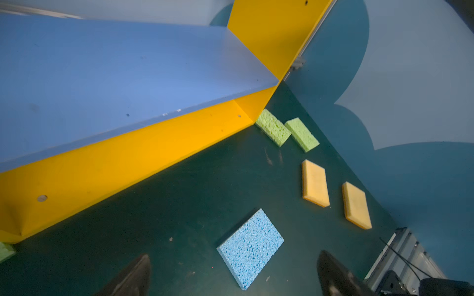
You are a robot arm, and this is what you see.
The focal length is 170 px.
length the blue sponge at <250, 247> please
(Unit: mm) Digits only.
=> 118
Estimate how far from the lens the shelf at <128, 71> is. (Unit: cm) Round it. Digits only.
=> 23
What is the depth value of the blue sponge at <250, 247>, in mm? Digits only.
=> 303
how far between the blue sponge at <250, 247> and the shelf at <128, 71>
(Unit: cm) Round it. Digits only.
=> 32
